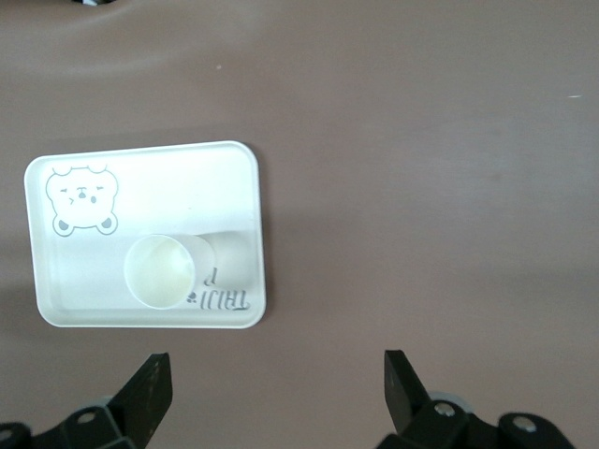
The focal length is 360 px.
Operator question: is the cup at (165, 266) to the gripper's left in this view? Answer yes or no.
yes
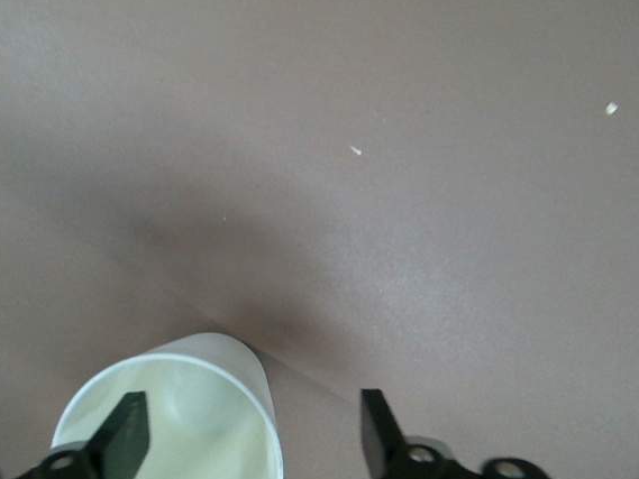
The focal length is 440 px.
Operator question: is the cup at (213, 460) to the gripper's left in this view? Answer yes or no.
yes
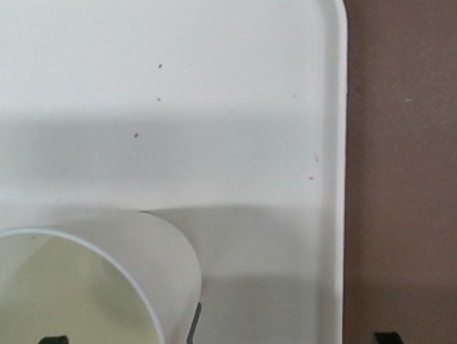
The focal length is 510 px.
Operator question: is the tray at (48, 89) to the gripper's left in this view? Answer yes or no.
yes
